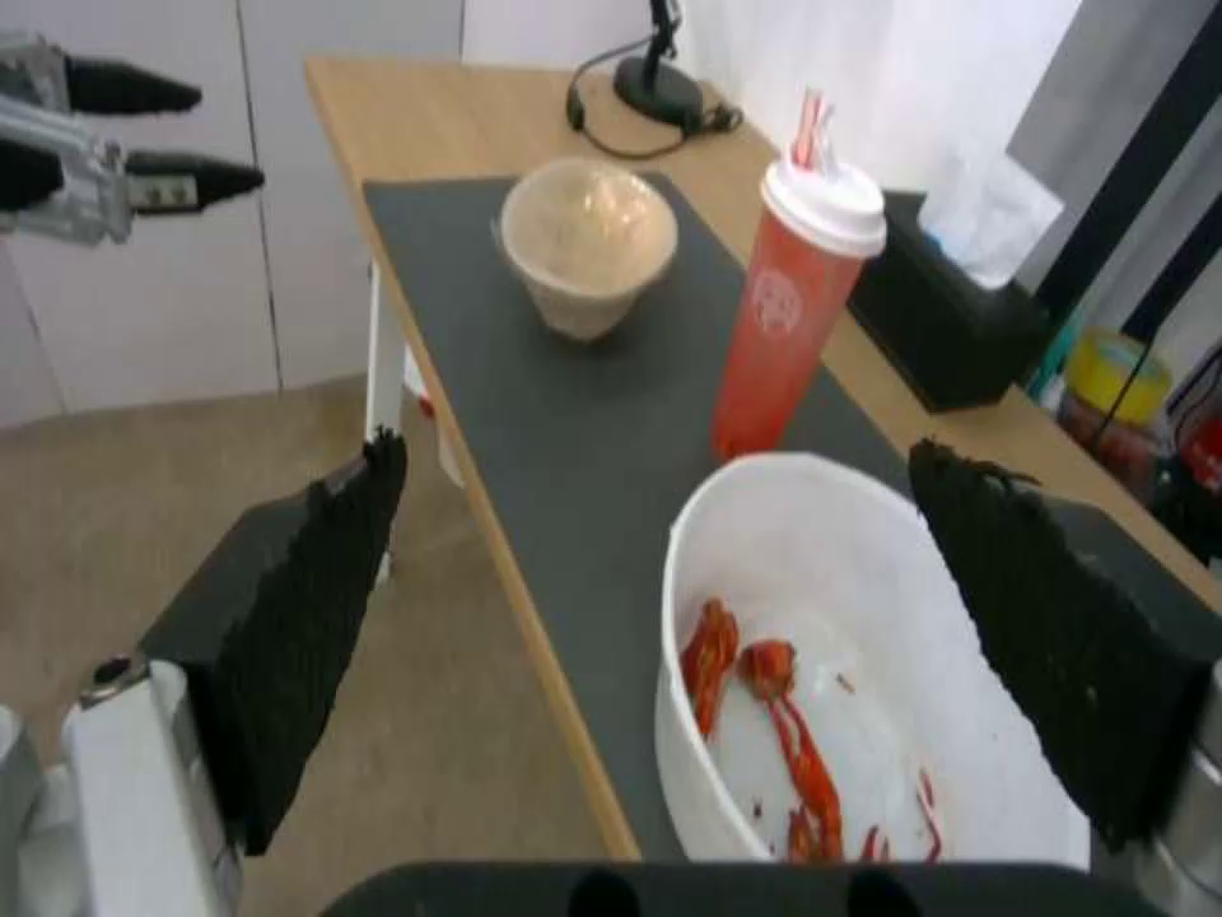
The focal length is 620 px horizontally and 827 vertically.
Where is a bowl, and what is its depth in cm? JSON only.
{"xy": [587, 233], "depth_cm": 62.4}
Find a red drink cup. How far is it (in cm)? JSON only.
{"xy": [821, 224], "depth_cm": 39.9}
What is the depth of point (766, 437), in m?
0.501
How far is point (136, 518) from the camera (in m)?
1.188
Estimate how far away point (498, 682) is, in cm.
114.8
